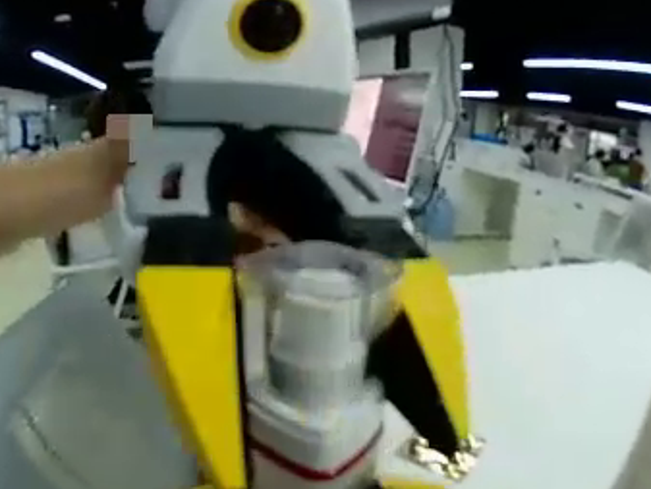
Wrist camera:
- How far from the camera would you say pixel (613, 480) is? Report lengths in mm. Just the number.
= 251
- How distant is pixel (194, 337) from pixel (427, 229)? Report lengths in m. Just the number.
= 3.822
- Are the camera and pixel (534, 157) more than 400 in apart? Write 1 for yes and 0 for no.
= 0
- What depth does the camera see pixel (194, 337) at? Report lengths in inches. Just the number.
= 2.8
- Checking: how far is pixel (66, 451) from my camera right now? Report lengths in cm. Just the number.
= 17.0
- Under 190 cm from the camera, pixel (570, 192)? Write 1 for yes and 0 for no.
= 0
